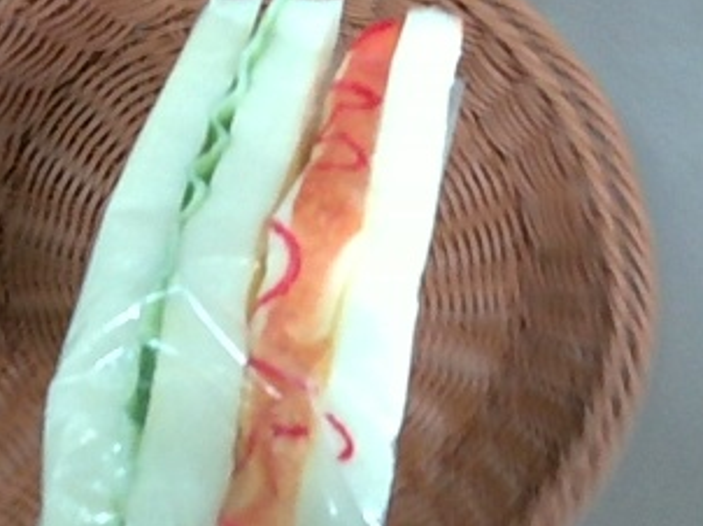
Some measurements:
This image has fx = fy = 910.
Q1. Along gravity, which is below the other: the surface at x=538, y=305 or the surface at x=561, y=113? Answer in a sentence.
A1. The one that's lower is the surface at x=538, y=305.

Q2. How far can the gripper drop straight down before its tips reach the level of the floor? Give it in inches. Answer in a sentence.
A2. The fingertips are 8.6 inches off the floor.

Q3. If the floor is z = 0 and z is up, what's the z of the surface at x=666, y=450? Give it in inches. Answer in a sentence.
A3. Relative to the floor, the height of the surface at x=666, y=450 is 0.0 inches.

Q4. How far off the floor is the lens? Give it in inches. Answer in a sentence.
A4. The lens's height over the floor is 14.5 inches.

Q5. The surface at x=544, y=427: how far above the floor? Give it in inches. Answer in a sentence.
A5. The surface at x=544, y=427 is 1.4 inches above the floor.

